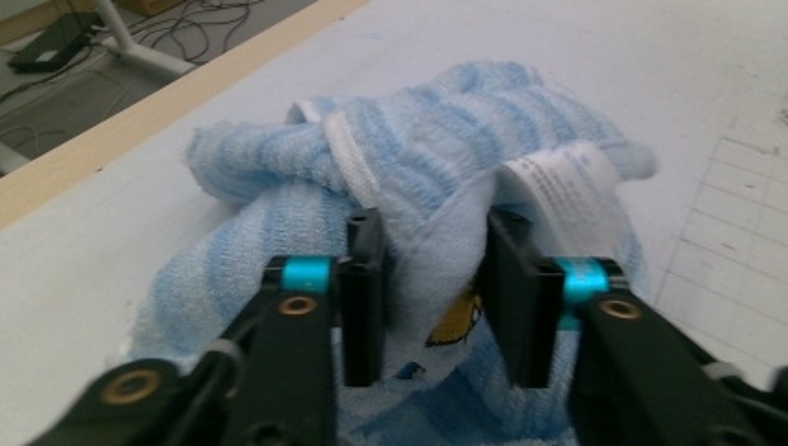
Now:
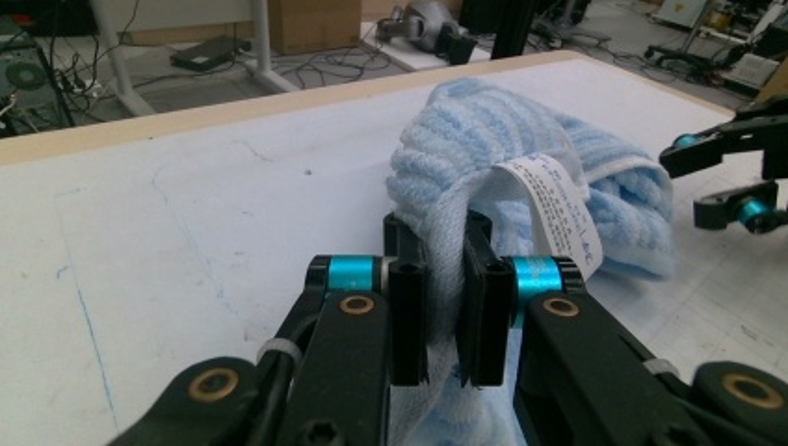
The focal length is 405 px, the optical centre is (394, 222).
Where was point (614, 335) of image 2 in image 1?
on the gripper
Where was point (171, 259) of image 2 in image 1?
out of view
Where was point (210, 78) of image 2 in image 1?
[69, 77]
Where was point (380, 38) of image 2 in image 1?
out of view
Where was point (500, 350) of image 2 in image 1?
on the gripper
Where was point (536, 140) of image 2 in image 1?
moved
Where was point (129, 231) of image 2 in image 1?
out of view
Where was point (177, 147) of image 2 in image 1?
out of view
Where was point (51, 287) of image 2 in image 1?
out of view
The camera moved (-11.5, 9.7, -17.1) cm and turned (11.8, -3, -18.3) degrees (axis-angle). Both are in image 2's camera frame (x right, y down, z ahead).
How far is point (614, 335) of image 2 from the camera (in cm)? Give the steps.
In image 1: it moves with the camera, so can't triangulate
Depth ≈ 6.3 cm
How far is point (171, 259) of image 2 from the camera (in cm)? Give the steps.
In image 1: out of view, so can't triangulate
Depth ≈ 21.6 cm
